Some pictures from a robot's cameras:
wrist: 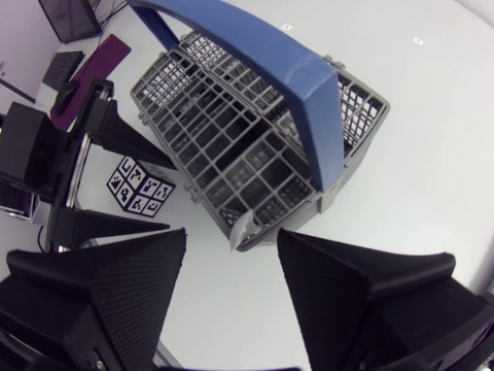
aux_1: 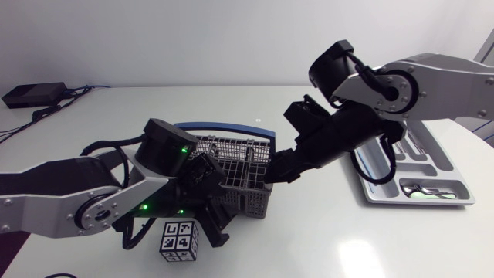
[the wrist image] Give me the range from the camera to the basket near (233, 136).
About 173 millimetres.

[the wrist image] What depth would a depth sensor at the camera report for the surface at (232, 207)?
About 164 millimetres.

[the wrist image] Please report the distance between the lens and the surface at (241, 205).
About 163 millimetres.

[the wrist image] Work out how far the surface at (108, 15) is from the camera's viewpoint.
About 667 millimetres.

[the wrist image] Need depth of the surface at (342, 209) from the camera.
About 245 millimetres.

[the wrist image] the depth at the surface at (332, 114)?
About 79 millimetres.

